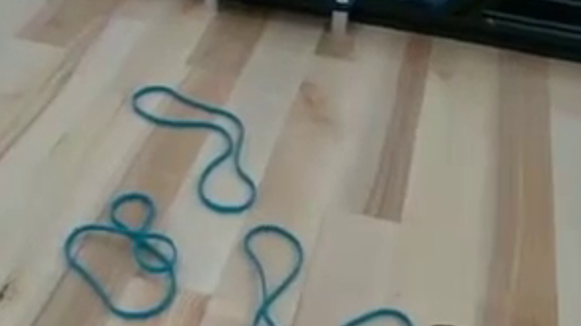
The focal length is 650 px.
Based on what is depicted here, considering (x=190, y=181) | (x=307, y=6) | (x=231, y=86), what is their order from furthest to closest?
(x=307, y=6)
(x=231, y=86)
(x=190, y=181)

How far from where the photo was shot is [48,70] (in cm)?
47.0

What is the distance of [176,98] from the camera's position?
17.85 inches

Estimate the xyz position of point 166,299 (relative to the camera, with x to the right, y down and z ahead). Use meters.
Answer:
(-0.063, 0.070, 0.324)

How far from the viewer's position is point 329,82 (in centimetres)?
47.7

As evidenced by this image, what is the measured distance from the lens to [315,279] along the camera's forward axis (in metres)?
0.339

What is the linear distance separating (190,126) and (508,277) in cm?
22.1

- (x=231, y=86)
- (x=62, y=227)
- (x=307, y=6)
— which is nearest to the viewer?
(x=62, y=227)

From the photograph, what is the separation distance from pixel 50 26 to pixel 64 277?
0.252 metres

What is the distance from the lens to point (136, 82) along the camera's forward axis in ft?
1.526

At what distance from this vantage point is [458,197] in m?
0.392

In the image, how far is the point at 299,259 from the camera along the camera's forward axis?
0.348 meters

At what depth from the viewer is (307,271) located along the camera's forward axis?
0.342 metres

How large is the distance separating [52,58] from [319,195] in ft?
0.756

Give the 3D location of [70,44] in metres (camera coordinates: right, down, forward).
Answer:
(-0.163, -0.086, 0.495)

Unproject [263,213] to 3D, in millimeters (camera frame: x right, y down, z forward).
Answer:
(-15, 30, 374)

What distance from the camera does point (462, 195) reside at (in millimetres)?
394

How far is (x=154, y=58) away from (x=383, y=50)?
6.85 inches

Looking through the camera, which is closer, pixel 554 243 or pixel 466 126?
pixel 554 243

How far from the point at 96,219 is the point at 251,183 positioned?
0.092 m

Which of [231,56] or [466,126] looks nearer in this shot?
[466,126]

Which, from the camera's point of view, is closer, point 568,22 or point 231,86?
point 231,86

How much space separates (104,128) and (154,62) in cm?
8.0
